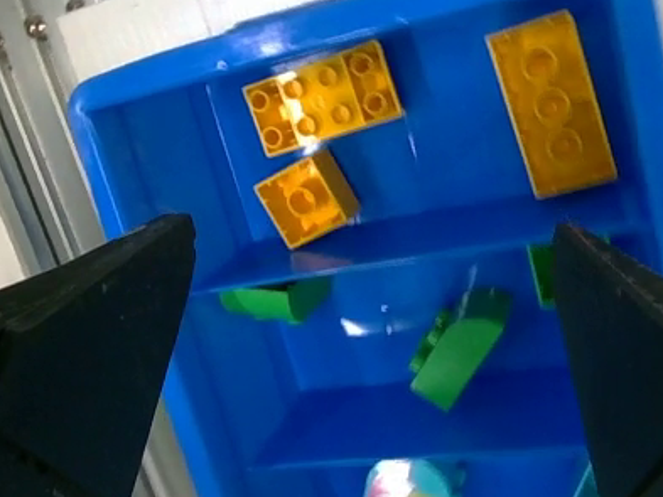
1. Toward the green lego seen at x=464, y=334: must the blue tray seen at x=284, y=410 shift left or right in the frame?
right
2. Is the yellow brick seen at x=539, y=59 to the right of the blue tray seen at x=284, y=410 or to the left of it, in the image?
right
3. In the image, should the green lego seen at x=464, y=334 move up or down to reach the blue tray seen at x=284, y=410?
down
4. Which is it in the photo: is the yellow brick seen at x=539, y=59 up or down from the blue tray seen at x=284, y=410?
up
